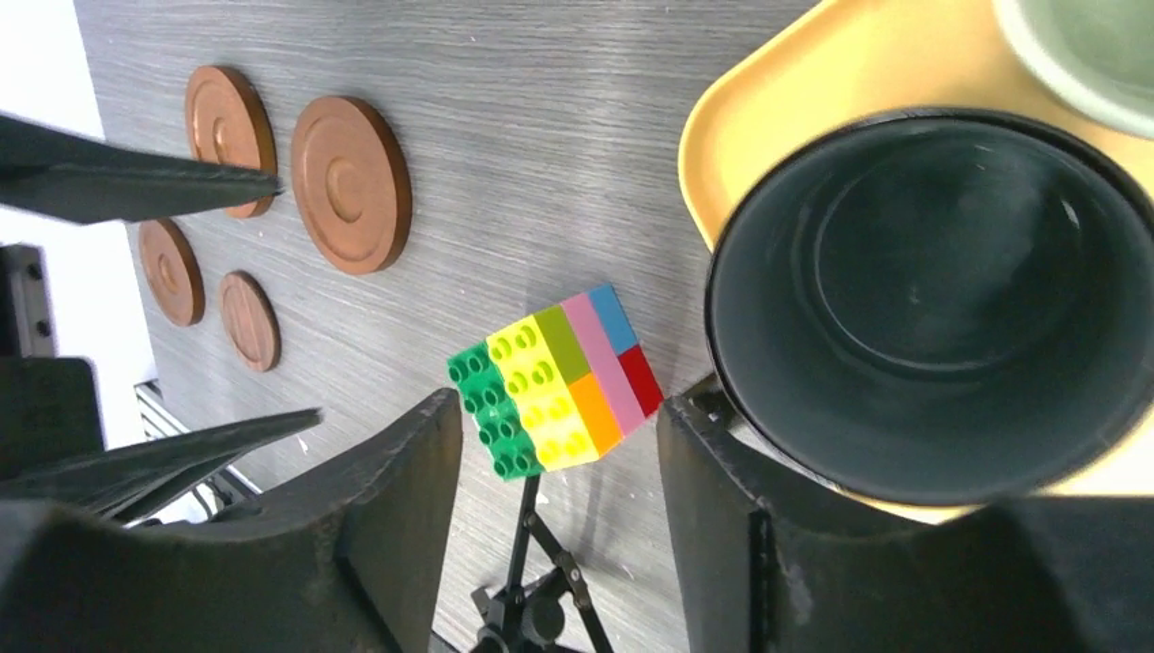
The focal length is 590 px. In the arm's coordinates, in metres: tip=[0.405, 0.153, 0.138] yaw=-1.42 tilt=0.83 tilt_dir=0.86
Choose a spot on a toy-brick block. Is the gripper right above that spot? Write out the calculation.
Toy-brick block: at (614, 323)
Going straight down, the gripper lands at: (733, 310)
Error right in the picture ≈ -0.052 m
Error up in the picture ≈ -0.011 m
Picture right, in the arm's axes = (cos(yaw), sin(yaw)) = (cos(-1.42), sin(-1.42)) = (0.150, -0.989)
Picture up, in the arm's axes = (-sin(yaw), cos(yaw)) = (0.989, 0.150)
Move = error right * picture right + error up * picture up = -0.052 * (0.150, -0.989) + (-0.011) * (0.989, 0.150) = (-0.019, 0.050) m
Target = tip + move = (0.405, 0.153) + (-0.019, 0.050) = (0.386, 0.203) m
Distance to move = sqrt((-0.019)^2 + 0.050^2) = 0.053 m
Lined up (within 0.02 m)? 0.053 >= 0.02, so no
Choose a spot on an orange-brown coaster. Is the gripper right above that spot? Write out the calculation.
Orange-brown coaster: at (350, 173)
Going straight down, the gripper lands at: (733, 310)
Error right in the picture ≈ -0.242 m
Error up in the picture ≈ 0.055 m
Picture right, in the arm's axes = (cos(yaw), sin(yaw)) = (cos(-1.42), sin(-1.42)) = (0.150, -0.989)
Picture up, in the arm's axes = (-sin(yaw), cos(yaw)) = (0.989, 0.150)
Move = error right * picture right + error up * picture up = -0.242 * (0.150, -0.989) + 0.055 * (0.989, 0.150) = (0.018, 0.248) m
Target = tip + move = (0.405, 0.153) + (0.018, 0.248) = (0.423, 0.401) m
Distance to move = sqrt(0.018^2 + 0.248^2) = 0.249 m
Lined up (within 0.02 m)? 0.249 >= 0.02, so no
